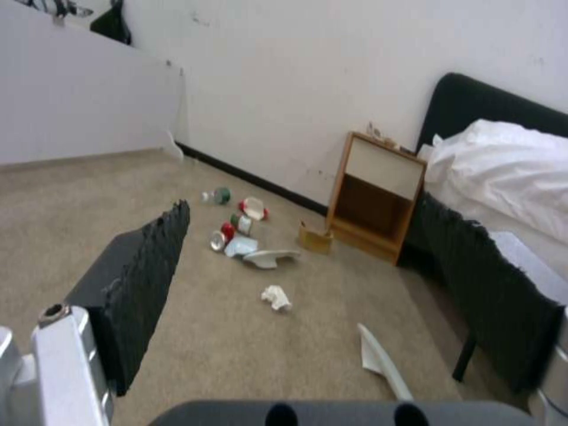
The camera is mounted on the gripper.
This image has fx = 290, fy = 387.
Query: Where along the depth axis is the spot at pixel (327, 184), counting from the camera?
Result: Its depth is about 184.7 cm.
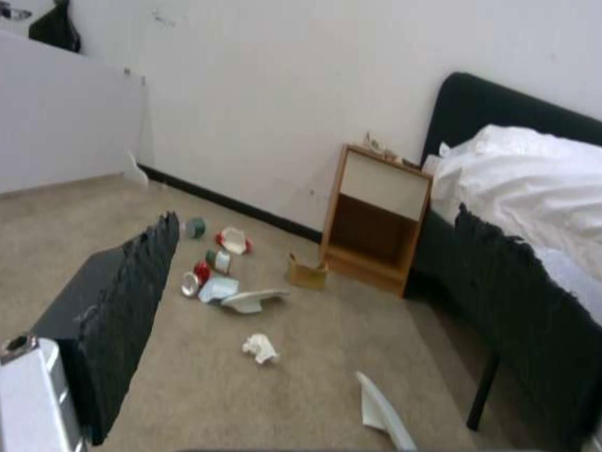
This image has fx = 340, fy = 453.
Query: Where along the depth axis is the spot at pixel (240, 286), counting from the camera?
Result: Its depth is about 117.9 cm.
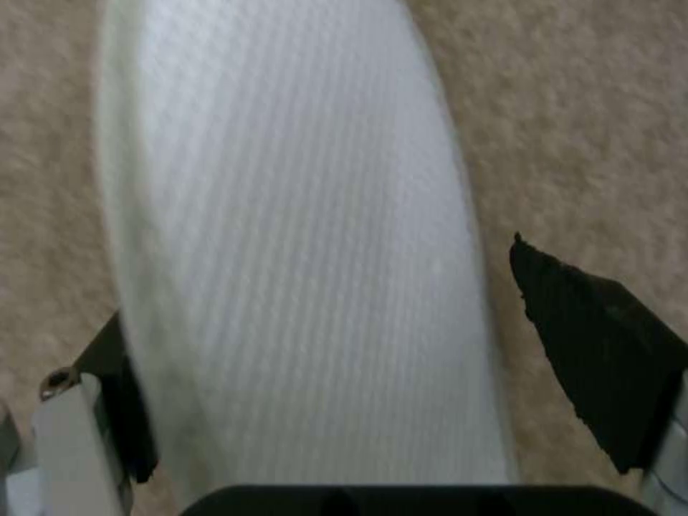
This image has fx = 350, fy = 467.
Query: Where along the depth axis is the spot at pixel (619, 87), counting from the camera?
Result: Its depth is about 15.6 cm.
